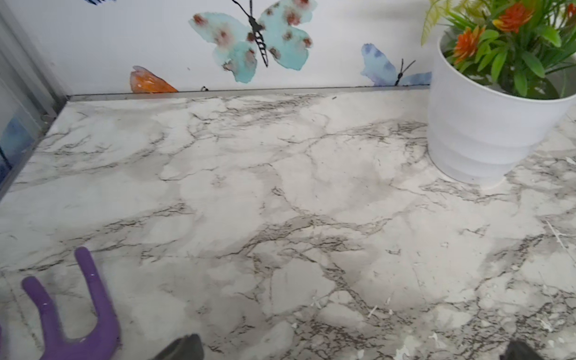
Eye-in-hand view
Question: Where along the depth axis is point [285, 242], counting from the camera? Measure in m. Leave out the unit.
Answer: 0.285

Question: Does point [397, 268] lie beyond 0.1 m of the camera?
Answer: Yes

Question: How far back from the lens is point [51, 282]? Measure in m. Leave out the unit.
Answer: 0.287

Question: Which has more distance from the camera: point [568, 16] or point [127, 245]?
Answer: point [127, 245]

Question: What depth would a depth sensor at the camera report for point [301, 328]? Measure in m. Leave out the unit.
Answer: 0.240

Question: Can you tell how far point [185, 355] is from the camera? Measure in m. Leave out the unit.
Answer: 0.093

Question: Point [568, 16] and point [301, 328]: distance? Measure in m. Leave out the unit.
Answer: 0.287

